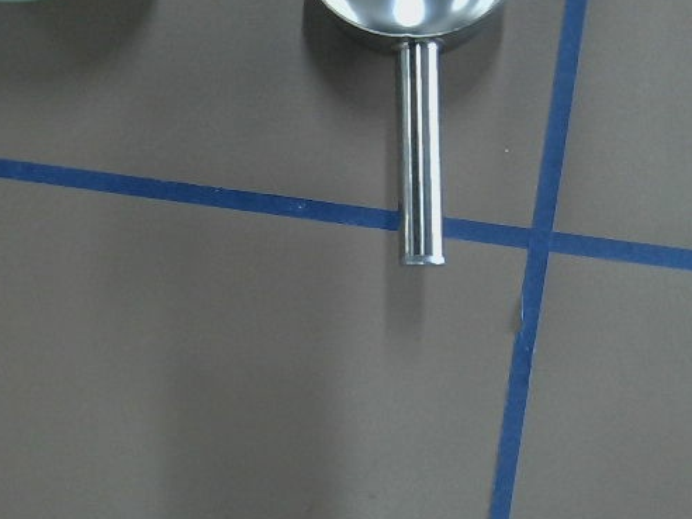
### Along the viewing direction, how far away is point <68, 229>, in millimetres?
Its depth is about 328 millimetres.

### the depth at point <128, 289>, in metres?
It's about 0.328 metres away.

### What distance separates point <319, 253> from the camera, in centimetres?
I'd say 32.3 centimetres.

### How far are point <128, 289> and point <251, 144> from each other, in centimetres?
It comes to 9.6 centimetres.

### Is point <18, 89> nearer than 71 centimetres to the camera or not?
yep

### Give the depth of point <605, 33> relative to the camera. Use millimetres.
About 313 millimetres from the camera.

